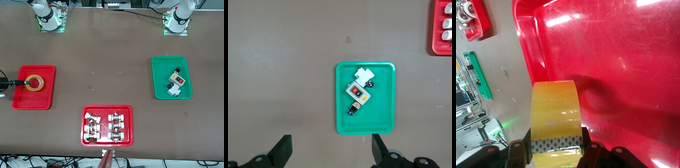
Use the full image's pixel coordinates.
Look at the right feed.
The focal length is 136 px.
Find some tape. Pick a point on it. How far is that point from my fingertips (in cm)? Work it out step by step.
Where the fingertips would meet: pixel (559, 133), depth: about 16.4 cm
Tape: pixel (555, 112), depth: about 12.4 cm
Forward = object depth - fingertip depth = 12.4 - 16.4 = -4.0 cm
Right of the fingertips: about -0.1 cm
Down from the fingertips: about -3.4 cm
Straight-line distance = sqrt(forward^2 + right^2 + down^2) = sqrt((-4.0)^2 + (-0.1)^2 + (-3.4)^2) = 5.3 cm
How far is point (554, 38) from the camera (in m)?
0.219
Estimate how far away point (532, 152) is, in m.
0.120
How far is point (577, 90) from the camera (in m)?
0.224
